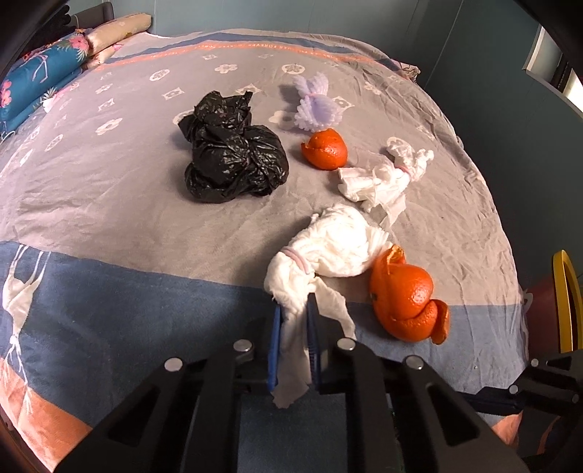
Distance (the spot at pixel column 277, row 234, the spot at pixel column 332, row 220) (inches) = 1.6
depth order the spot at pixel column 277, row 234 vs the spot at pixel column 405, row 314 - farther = spot at pixel column 277, row 234
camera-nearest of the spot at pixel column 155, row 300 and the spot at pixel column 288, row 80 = spot at pixel column 155, row 300
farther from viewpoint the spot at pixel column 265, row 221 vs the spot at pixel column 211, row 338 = spot at pixel column 265, row 221
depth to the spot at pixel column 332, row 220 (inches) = 5.8
